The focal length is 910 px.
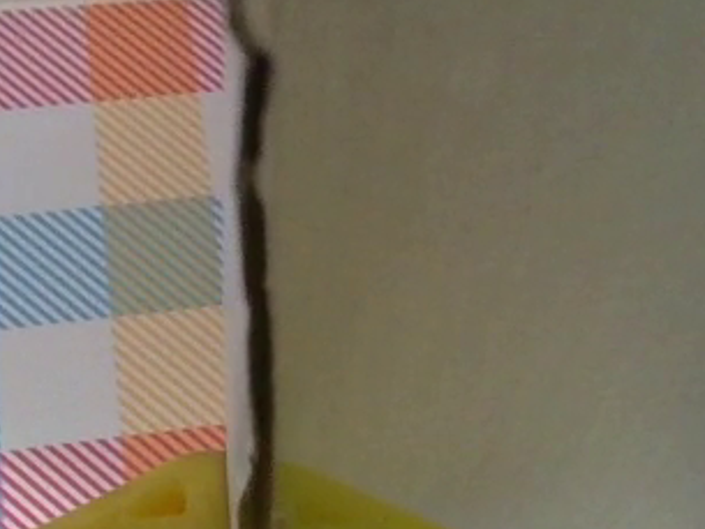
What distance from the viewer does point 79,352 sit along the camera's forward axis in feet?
2.192

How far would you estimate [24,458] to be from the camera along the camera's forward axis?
0.646 meters

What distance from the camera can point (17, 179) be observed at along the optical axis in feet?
2.236

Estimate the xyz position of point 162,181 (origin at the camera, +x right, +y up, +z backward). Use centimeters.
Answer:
(-15.0, 6.6, -70.5)

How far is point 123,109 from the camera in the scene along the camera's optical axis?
0.709m

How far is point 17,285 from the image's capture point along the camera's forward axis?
0.667m

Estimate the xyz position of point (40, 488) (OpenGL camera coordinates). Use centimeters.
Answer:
(-22.4, -16.1, -64.5)

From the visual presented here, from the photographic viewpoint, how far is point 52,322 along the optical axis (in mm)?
668

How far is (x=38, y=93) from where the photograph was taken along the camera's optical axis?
0.697 meters

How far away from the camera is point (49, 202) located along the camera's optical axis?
2.242ft

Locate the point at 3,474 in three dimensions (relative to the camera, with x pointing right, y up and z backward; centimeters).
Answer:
(-25.0, -15.1, -64.1)

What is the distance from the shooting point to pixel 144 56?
72.1 cm
